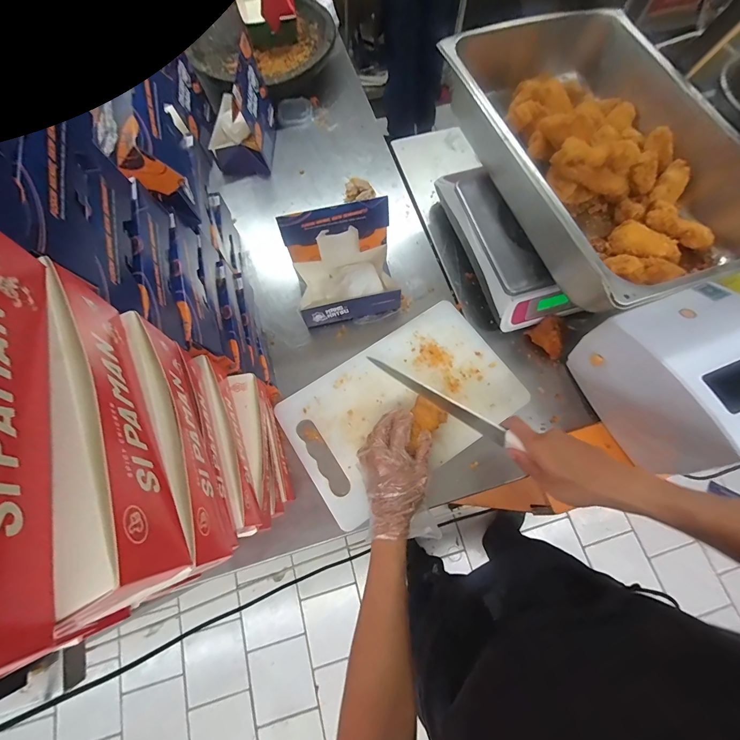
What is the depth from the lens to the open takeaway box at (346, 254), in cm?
58.5
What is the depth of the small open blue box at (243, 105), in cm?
71.8
